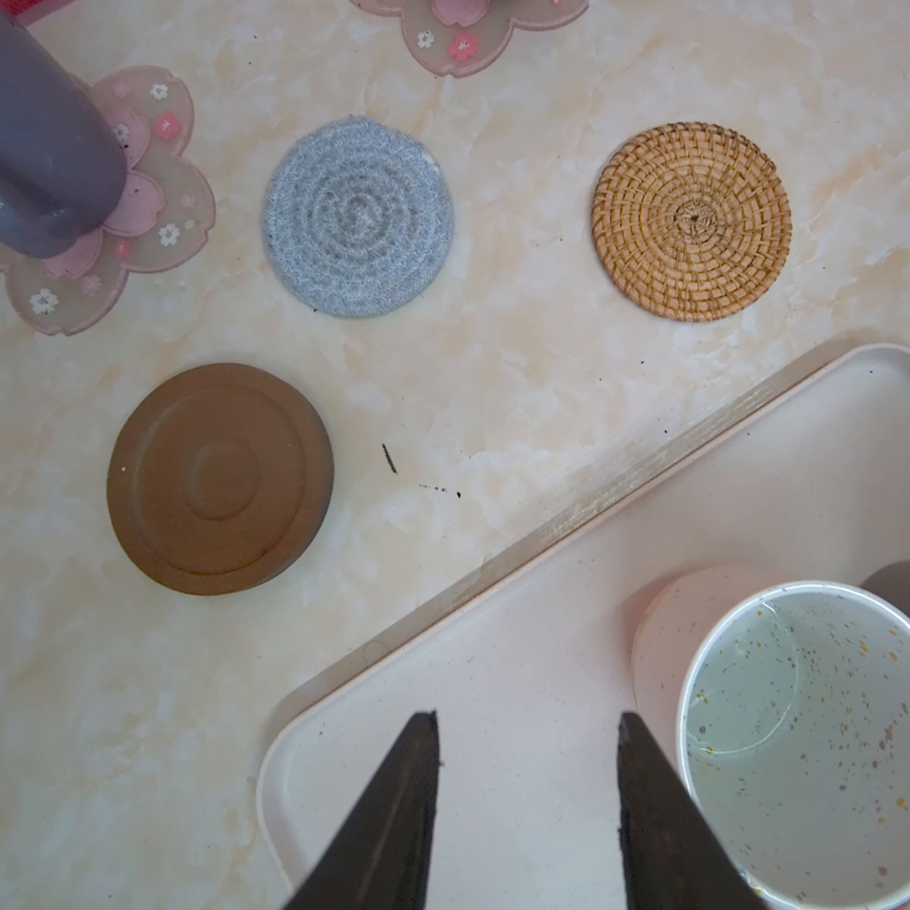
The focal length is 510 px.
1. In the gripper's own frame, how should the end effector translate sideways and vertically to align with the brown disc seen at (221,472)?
Aligning the claw with the brown disc seen at (221,472) in the end effector's frame takes 15.1 centimeters left and 4.0 centimeters down.
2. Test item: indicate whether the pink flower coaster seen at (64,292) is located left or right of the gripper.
left
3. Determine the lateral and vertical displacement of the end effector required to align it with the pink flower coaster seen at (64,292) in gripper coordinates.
The gripper should go 25.0 centimeters left and 3.2 centimeters up.
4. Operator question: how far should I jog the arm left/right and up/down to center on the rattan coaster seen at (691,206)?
Roughly 9.4 centimeters right and 7.2 centimeters up.
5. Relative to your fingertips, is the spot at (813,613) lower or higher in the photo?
In the photo, the spot at (813,613) appears higher than the fingertips.
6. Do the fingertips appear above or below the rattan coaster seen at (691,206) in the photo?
The fingertips appear below the rattan coaster seen at (691,206) in the photo.
